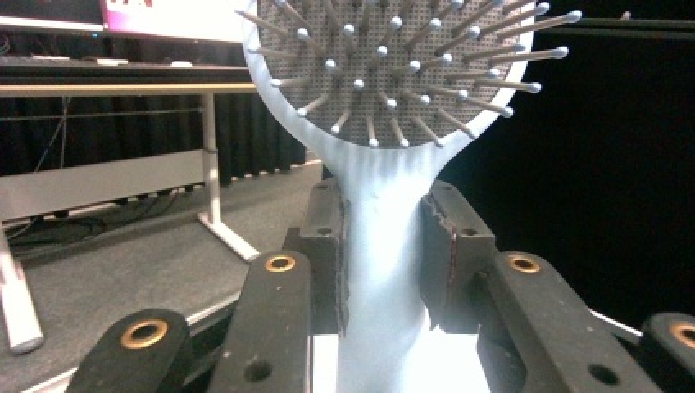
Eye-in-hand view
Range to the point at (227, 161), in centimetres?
213.2cm, roughly.
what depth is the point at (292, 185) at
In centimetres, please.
Maybe 227.7cm.
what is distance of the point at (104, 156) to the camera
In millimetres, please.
Close to 1550mm.
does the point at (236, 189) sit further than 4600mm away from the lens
No
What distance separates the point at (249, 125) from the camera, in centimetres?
About 216.4cm from the camera.
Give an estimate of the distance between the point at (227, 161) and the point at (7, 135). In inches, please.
I'd say 40.4in.
